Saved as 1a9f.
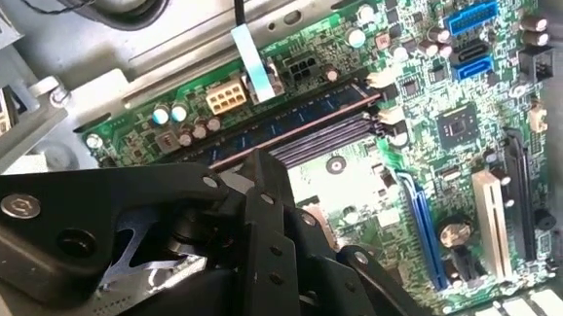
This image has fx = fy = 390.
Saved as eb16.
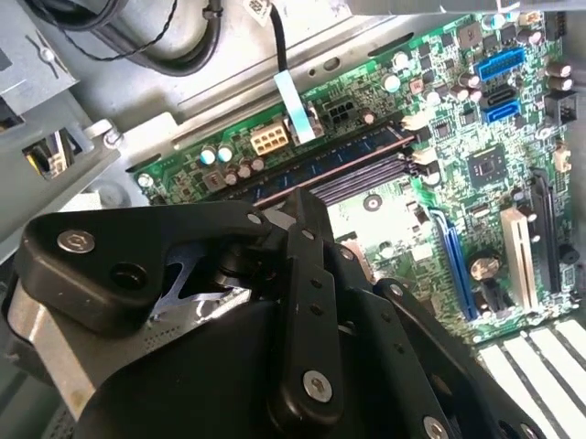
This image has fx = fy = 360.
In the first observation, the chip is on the right.
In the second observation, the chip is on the right.
